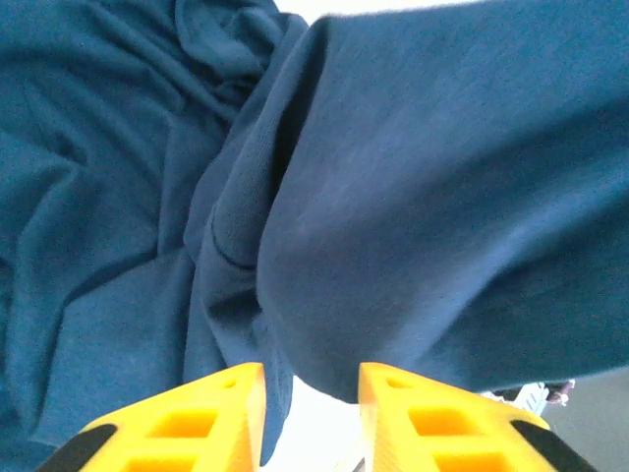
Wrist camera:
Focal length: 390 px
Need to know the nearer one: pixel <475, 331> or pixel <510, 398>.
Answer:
pixel <475, 331>
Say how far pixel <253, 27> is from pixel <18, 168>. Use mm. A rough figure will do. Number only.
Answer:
169
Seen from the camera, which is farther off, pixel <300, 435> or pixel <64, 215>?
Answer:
pixel <300, 435>
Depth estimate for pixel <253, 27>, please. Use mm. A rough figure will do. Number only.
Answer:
262
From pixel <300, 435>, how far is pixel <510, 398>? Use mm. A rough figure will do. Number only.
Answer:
249
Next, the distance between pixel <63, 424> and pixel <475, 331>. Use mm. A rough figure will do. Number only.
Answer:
181
